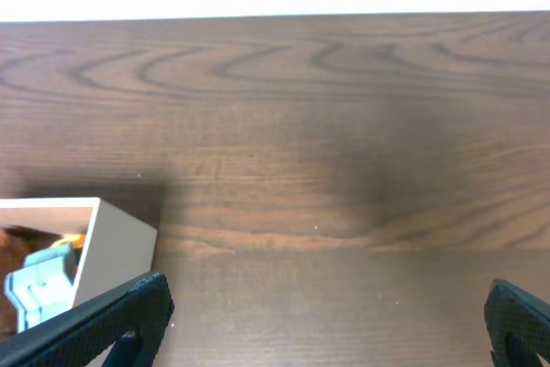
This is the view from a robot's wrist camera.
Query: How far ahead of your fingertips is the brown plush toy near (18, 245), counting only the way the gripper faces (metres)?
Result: 0.184 metres
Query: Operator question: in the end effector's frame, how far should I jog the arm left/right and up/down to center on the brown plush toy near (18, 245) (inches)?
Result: left: 11.4 inches and down: 4.4 inches
